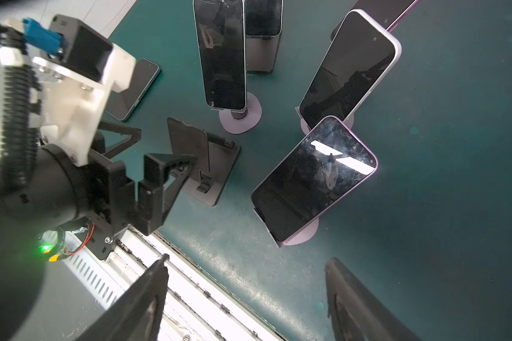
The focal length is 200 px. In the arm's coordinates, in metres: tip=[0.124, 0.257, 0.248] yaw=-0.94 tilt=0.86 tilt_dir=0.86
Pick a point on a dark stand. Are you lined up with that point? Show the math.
Dark stand: pixel (215, 150)
Going straight down, the gripper lands at: (284, 246)
Error right in the image ≈ -0.116 m
Error up in the image ≈ 0.154 m
Image right, in the arm's axes = (cos(yaw), sin(yaw)) = (cos(-0.94), sin(-0.94)) = (0.590, -0.808)
Image up, in the arm's axes = (-sin(yaw), cos(yaw)) = (0.808, 0.590)
Move = error right × image right + error up × image up = -0.116 × (0.590, -0.808) + 0.154 × (0.808, 0.590) = (0.056, 0.185) m
Goal = tip + move = (0.124, 0.257) + (0.056, 0.185) = (0.180, 0.442) m
Length of the move = √(0.056² + 0.185²) = 0.193 m
Lined up (within 0.02 m)? 0.193 ≥ 0.02, so no
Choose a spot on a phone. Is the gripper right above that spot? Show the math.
Phone: pixel (364, 52)
Going straight down, the gripper lands at: (284, 246)
Error right in the image ≈ 0.105 m
Error up in the image ≈ 0.178 m
Image right, in the arm's axes = (cos(yaw), sin(yaw)) = (cos(-0.94), sin(-0.94)) = (0.590, -0.808)
Image up, in the arm's axes = (-sin(yaw), cos(yaw)) = (0.808, 0.590)
Move = error right × image right + error up × image up = 0.105 × (0.590, -0.808) + 0.178 × (0.808, 0.590) = (0.206, 0.020) m
Goal = tip + move = (0.124, 0.257) + (0.206, 0.020) = (0.330, 0.277) m
Length of the move = √(0.206² + 0.020²) = 0.207 m
Lined up (within 0.02 m)? 0.207 ≥ 0.02, so no
